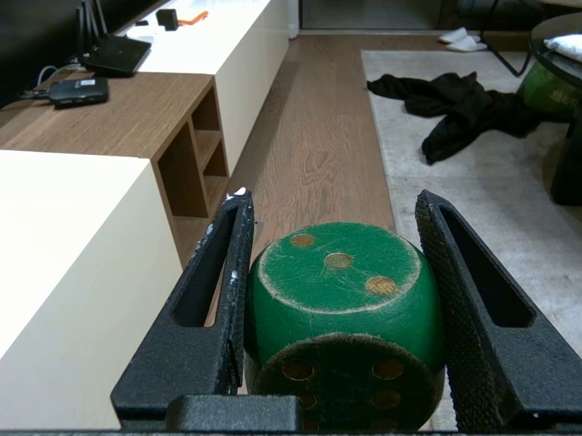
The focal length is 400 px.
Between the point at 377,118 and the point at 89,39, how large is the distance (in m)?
1.066

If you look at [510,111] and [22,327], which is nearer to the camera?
[22,327]

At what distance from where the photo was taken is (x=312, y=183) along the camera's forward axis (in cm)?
130.1

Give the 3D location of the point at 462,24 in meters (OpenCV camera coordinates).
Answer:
(1.108, -1.250, 2.530)

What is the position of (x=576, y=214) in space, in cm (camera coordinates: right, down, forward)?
(83.5, -1.2, 112.8)

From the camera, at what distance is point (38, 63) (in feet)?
2.969

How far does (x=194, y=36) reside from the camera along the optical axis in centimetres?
110.9

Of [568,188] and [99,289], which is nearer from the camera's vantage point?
[99,289]

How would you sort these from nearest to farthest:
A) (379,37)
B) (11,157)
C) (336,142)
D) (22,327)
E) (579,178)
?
(22,327) → (11,157) → (579,178) → (336,142) → (379,37)

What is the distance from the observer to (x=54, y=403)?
1.506ft

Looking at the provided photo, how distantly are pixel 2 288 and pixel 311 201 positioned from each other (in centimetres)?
87.8

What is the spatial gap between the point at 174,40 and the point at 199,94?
350 millimetres

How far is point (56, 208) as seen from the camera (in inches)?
21.54

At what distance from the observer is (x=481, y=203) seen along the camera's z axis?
118.5 cm

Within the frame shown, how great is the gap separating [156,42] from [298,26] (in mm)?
1610

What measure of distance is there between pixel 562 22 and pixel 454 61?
103.6cm

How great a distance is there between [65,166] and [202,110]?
16.17 inches

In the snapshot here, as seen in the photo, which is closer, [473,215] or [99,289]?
[99,289]

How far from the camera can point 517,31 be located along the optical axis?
2.448 metres

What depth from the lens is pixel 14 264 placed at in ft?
1.556

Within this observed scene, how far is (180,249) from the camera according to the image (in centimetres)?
88.6

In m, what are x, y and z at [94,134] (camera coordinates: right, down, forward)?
(-0.352, -0.150, 0.719)

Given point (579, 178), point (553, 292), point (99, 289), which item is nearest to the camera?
point (99, 289)
